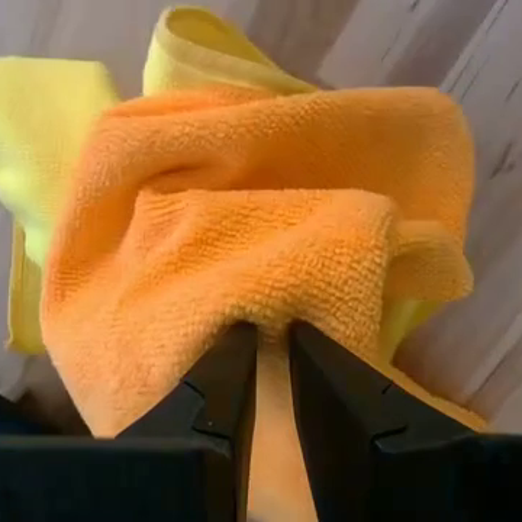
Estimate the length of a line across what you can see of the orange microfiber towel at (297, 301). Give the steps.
Real span ≈ 12.8 cm
Edge pixels: (40, 310), (459, 296)
Span in pixels = √((459 - 40)² + (310 - 296)²) = 419 px
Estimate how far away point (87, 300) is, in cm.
13.8
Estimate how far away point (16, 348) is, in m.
0.233
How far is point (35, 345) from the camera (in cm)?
22.9
